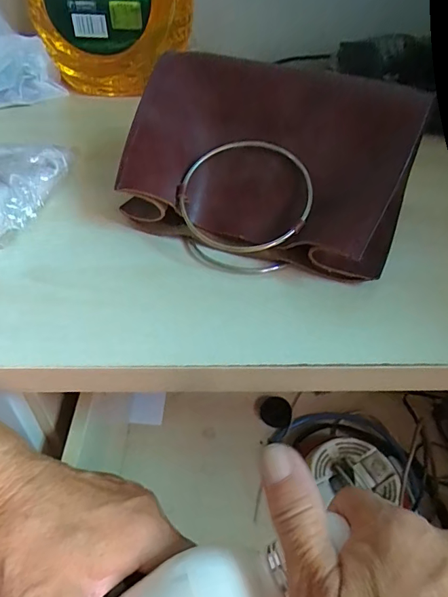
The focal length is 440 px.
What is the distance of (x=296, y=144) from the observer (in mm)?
328

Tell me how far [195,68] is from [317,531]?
34.6 centimetres

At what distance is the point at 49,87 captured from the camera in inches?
23.35

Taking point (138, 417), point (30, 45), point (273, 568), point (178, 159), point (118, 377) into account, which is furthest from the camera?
point (30, 45)

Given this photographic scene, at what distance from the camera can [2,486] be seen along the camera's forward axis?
20.0 cm

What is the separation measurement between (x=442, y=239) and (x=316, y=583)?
0.981 ft

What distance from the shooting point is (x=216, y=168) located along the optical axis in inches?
13.81

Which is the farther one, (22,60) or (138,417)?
(22,60)

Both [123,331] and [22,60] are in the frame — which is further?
[22,60]

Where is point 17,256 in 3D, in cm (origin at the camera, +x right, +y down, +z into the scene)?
(-16.0, -3.3, 33.7)

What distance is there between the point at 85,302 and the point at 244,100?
20.8cm

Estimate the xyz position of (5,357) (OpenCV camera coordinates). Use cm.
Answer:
(-13.1, 3.6, 26.1)

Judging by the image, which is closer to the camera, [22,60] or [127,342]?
[127,342]

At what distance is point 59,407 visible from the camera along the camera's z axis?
0.335 meters

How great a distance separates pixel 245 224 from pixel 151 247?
0.076 meters

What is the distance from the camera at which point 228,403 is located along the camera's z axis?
0.464m

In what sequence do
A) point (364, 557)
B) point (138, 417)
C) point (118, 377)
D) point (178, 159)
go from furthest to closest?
point (138, 417)
point (178, 159)
point (118, 377)
point (364, 557)

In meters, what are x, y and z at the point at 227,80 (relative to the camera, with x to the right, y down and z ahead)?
(0.003, -0.181, 0.363)

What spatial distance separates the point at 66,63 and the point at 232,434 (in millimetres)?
534

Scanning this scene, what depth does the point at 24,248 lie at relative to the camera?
0.344 m

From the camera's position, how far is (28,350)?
0.266 metres

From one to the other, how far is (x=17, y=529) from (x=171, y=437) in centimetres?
27.4

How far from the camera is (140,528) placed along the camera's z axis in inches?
8.13
